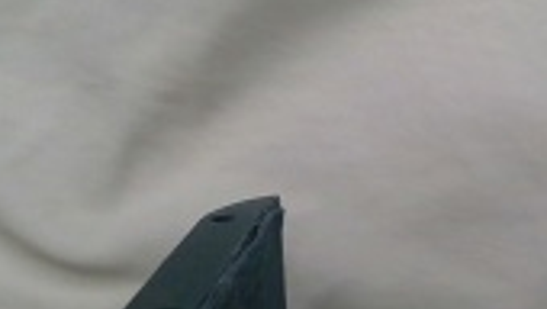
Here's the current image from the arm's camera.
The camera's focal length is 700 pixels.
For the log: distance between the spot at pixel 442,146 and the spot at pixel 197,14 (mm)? It comes to 63 mm.
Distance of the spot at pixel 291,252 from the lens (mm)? Approximately 145 mm.
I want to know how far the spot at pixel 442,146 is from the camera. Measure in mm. 147 mm from the camera.
